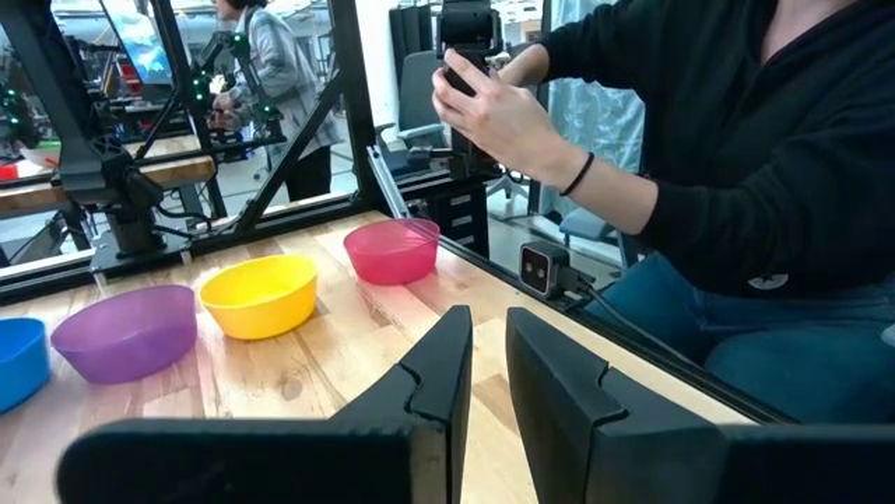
Q: How far is the purple bowl at (113, 343) laterally from where the fingertips are?
A: The lateral move that lines the hand up with the purple bowl at (113, 343) is 29.6 centimetres left.
Q: Test item: indicate whether the red-pink bowl at (406, 254) is located left or right of the gripper.
A: From the hand's current position, the red-pink bowl at (406, 254) is to the left.
Q: Q: lateral offset of the dark sleeve at (803, 219) from the end effector's fingertips.
A: The off-center distance of the dark sleeve at (803, 219) from the gripper centerline is 28.3 centimetres right.
Q: Along the approach axis only, how far from the fingertips to the dark sleeve at (803, 219)?
A: The remaining forward travel before the fingers are even with the dark sleeve at (803, 219) is 26.7 centimetres.
